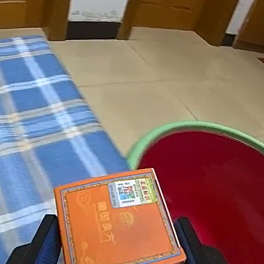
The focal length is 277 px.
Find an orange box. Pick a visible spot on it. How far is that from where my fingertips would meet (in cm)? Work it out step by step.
Where the fingertips would meet: at (120, 223), depth ≈ 13.1 cm
Orange box: at (119, 232), depth ≈ 10.0 cm
Ahead = object depth - fingertip depth = 10.0 - 13.1 = -3.1 cm
Right of the fingertips ≈ 0.0 cm
Down from the fingertips ≈ -0.5 cm
Straight-line distance = sqrt(ahead^2 + right^2 + down^2) = sqrt((-3.1)^2 + 0.0^2 + (-0.5)^2) = 3.1 cm
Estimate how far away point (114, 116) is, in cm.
117.6
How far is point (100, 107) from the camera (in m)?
1.196
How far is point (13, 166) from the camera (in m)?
0.216
